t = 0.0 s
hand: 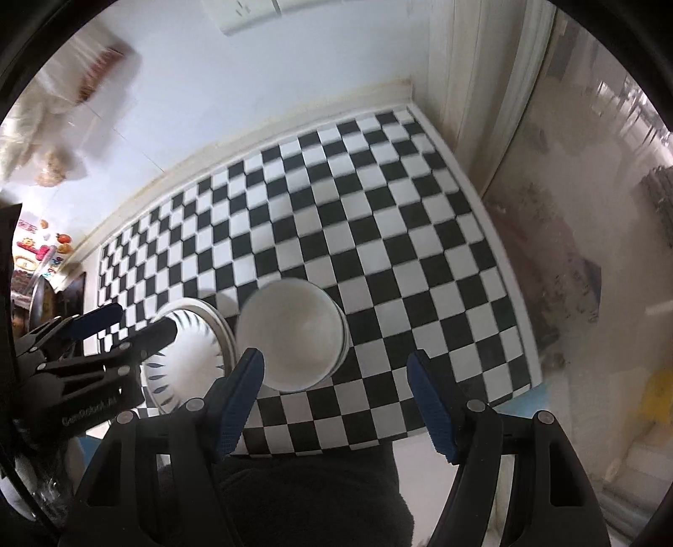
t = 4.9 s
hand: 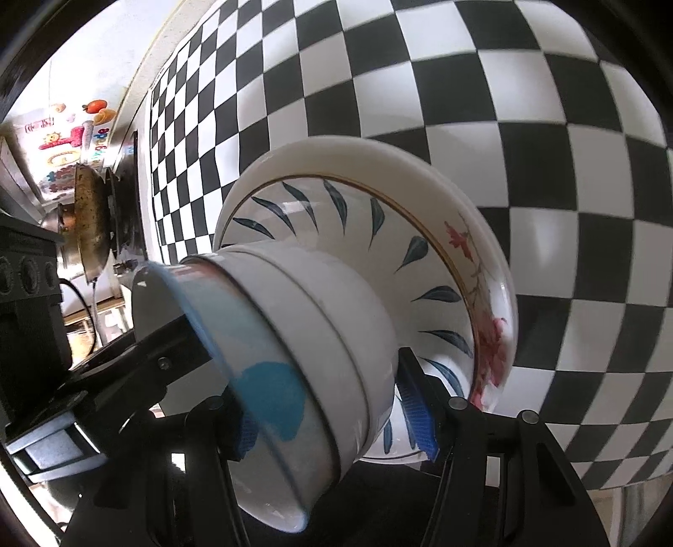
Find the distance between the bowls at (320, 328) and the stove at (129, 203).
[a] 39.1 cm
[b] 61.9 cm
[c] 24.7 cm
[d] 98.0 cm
[b]

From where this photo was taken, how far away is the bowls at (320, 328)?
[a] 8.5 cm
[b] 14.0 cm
[a]

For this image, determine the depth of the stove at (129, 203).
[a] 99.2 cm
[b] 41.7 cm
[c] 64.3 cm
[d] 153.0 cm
[b]

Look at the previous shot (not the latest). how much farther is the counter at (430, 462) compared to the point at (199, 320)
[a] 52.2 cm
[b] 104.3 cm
[a]

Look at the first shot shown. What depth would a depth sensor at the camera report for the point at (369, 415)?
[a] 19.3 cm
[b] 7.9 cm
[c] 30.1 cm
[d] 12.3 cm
[c]

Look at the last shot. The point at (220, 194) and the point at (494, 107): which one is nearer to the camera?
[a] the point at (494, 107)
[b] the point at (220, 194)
[a]

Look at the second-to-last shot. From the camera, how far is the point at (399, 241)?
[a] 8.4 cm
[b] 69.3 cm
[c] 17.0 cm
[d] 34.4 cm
[d]

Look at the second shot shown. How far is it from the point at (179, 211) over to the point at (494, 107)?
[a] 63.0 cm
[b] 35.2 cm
[b]

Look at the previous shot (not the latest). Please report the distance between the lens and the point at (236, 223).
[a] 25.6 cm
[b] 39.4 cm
[b]

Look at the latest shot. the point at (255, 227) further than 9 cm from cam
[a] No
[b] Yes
[b]

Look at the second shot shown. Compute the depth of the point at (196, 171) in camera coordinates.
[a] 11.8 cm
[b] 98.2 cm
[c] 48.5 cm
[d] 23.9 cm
[d]

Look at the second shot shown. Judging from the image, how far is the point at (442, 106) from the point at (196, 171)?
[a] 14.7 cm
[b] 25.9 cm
[b]

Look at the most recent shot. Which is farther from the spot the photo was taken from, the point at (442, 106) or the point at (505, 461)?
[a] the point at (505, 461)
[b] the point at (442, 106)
[b]

